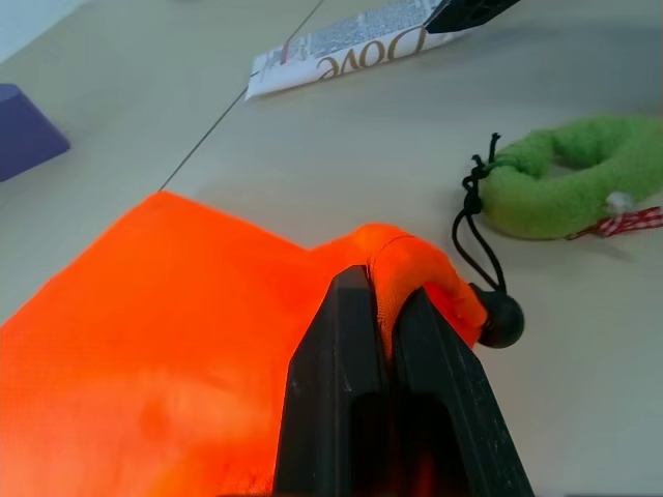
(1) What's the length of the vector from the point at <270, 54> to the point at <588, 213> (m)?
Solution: The distance is about 0.27 m.
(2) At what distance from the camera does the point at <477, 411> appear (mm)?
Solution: That's 59 mm.
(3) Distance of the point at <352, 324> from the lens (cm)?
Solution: Close to 7 cm.
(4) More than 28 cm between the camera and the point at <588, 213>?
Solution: Nope.
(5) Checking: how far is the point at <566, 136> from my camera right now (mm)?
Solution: I'd estimate 180 mm.
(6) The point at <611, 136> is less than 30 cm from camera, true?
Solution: Yep.
